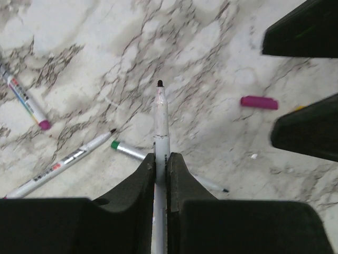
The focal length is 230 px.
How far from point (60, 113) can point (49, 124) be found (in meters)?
0.02

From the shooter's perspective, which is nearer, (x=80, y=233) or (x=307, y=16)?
(x=80, y=233)

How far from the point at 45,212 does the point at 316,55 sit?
0.480 feet

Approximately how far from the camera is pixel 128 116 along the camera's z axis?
25.7 centimetres

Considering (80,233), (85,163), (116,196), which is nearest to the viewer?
(80,233)

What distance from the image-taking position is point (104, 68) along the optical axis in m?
0.26

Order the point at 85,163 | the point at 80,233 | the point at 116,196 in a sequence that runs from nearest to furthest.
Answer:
the point at 80,233
the point at 116,196
the point at 85,163

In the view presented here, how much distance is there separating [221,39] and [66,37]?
0.18 metres

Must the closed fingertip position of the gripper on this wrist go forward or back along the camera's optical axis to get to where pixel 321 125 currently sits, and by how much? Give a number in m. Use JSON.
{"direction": "back", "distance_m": 0.077}

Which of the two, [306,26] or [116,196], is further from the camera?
[306,26]

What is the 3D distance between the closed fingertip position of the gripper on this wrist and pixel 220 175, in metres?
0.12

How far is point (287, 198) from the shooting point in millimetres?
250

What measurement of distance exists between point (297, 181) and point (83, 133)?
245 mm

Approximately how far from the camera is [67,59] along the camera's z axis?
0.866 feet

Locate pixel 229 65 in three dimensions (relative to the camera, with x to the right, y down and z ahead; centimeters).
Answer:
(7.2, -7.3, 27.0)

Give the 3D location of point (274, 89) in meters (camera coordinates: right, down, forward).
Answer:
(0.125, -0.045, 0.267)

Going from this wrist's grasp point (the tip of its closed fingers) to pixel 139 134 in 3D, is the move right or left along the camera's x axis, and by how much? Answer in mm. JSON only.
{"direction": "left", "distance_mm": 29}

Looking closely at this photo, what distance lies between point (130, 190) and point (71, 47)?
23.6 cm

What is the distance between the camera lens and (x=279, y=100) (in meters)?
0.27

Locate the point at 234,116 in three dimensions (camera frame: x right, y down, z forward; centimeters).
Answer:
(7.5, -1.2, 26.1)

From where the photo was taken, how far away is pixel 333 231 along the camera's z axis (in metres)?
0.25

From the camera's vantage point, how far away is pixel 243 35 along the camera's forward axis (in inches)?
10.85

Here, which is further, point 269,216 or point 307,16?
point 307,16

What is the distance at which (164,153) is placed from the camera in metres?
0.14

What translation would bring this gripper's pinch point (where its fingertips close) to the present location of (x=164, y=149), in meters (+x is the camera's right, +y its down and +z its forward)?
(0.001, -0.007, -0.014)

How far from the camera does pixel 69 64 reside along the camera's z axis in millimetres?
263

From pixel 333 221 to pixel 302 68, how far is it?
17.8 cm
